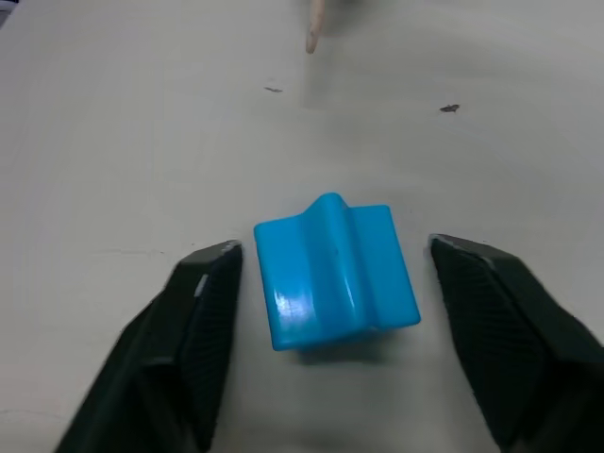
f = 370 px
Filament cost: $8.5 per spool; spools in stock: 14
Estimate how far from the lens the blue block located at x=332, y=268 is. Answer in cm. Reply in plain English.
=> The camera is 8.0 centimetres from the blue block located at x=332, y=268.
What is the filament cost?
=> The filament costs $8.5 per spool.
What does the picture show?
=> A shiny blue block lies on a light surface between two black gripper fingers.
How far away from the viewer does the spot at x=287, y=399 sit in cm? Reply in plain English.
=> Approximately 8.7 centimetres.
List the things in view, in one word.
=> Block
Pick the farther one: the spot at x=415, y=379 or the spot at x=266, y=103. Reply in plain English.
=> I think the spot at x=266, y=103.
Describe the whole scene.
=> A glossy blue piece with a raised ridge down its middle sits on a pale, slightly marked surface. Two black gripper fingers reach in from the bottom, one on each side of it. The tip of a thin, light brown object shows at the top edge.
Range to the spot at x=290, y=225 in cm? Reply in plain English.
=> It's roughly 9.1 centimetres from the lens.
